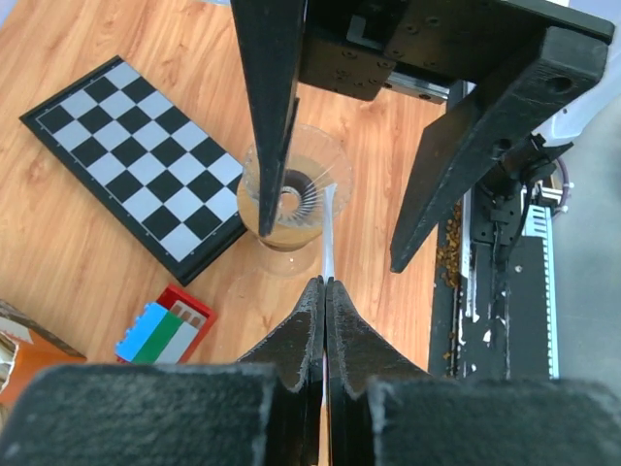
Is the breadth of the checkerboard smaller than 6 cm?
No

